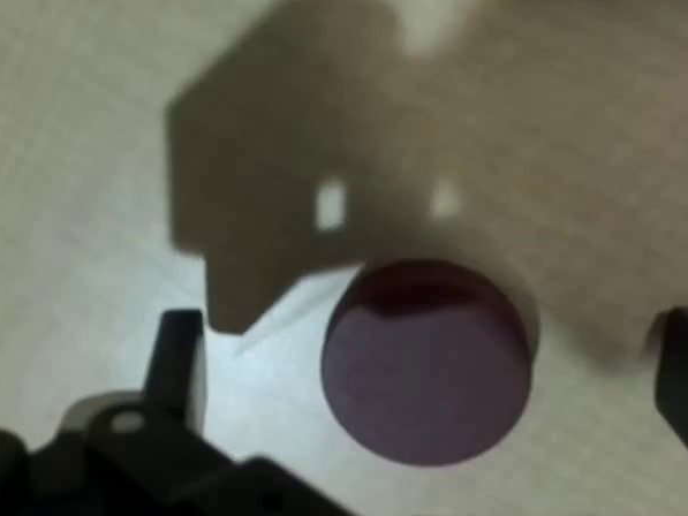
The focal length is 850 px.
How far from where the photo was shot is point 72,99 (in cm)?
16.2

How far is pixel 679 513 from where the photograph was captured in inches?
7.03

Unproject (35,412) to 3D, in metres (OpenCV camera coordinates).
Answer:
(-0.070, 0.035, 0.185)

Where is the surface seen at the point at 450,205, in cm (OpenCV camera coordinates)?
(2.0, -1.0, 16.3)

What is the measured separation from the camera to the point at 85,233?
0.561 feet

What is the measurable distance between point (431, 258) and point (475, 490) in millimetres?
52

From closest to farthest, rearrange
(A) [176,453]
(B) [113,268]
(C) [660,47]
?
(A) [176,453] < (C) [660,47] < (B) [113,268]

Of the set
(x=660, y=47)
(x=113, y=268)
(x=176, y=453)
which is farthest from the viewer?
(x=113, y=268)

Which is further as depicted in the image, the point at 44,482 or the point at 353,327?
the point at 353,327

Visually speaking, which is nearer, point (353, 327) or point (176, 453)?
point (176, 453)

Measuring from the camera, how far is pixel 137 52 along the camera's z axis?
0.521 feet

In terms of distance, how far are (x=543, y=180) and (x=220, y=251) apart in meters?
0.06

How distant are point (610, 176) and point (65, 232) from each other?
0.11m

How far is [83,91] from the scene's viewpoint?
0.16m

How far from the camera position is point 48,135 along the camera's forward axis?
0.542 ft

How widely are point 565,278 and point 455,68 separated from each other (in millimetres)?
45

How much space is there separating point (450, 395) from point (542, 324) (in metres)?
0.02

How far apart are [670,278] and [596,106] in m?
0.04

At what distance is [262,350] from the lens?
0.18 meters

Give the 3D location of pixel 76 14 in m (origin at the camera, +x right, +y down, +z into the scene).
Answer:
(-0.051, -0.046, 0.157)

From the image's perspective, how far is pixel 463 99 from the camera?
0.514 ft

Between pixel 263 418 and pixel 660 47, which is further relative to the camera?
pixel 263 418

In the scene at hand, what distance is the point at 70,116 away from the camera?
0.16 meters
